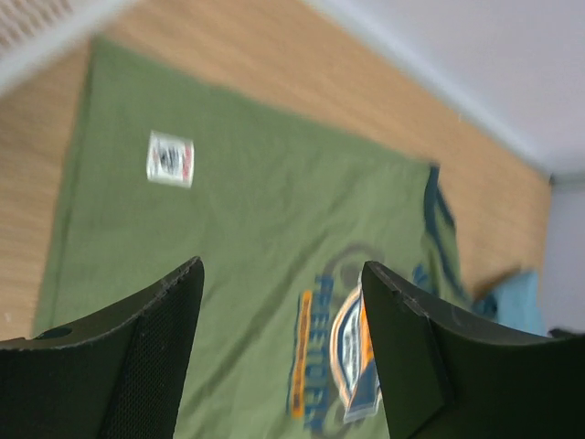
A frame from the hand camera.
Q: Which is nearest the camera out of the spot at pixel (x=285, y=72) and the spot at pixel (x=405, y=44)? Use a full sentence.
A: For the spot at pixel (x=285, y=72) versus the spot at pixel (x=405, y=44), closer to the camera is the spot at pixel (x=285, y=72).
Q: Can you tell how far the spot at pixel (x=361, y=89) is from the camera? Use a full sentence.
A: From where the picture was taken, the spot at pixel (x=361, y=89) is about 458 millimeters away.
Q: Work out how far the spot at pixel (x=100, y=418) is from the camera's viewpoint. Use a full sentence.
A: The distance from the camera to the spot at pixel (x=100, y=418) is 67 millimeters.
Q: Tell me if the spot at pixel (x=260, y=53) is beyond 650 millimeters from the camera. Yes or no?
A: no
